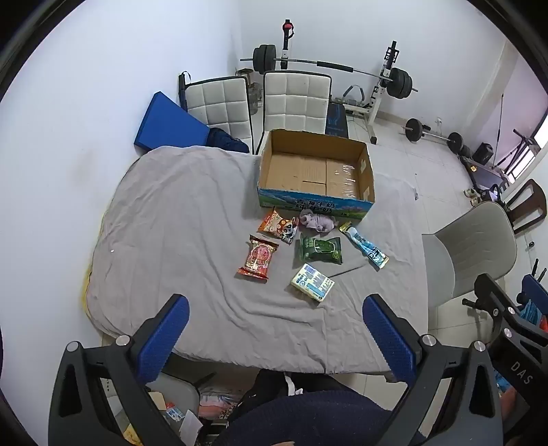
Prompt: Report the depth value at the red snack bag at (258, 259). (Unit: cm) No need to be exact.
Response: ~54 cm

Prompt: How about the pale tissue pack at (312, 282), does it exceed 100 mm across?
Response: Nope

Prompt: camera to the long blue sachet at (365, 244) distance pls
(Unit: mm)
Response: ~563 mm

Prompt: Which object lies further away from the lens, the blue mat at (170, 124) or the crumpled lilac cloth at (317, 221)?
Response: The blue mat

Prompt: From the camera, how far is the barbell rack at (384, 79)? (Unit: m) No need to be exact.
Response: ~1.35 m

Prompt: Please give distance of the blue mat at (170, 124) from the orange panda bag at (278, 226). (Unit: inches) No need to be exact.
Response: ~30 in

